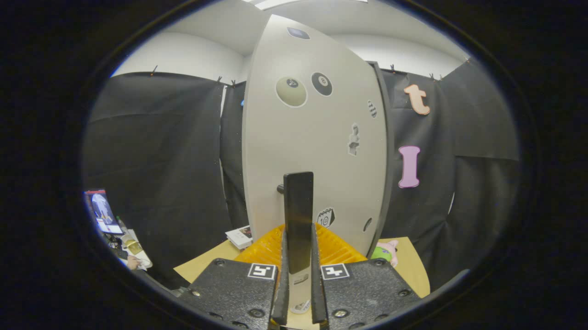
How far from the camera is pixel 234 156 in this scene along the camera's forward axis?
0.794 metres

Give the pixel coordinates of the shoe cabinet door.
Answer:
(312, 151)

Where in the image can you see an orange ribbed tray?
(271, 245)

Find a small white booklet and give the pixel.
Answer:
(240, 237)

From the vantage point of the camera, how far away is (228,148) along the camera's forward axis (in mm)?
798
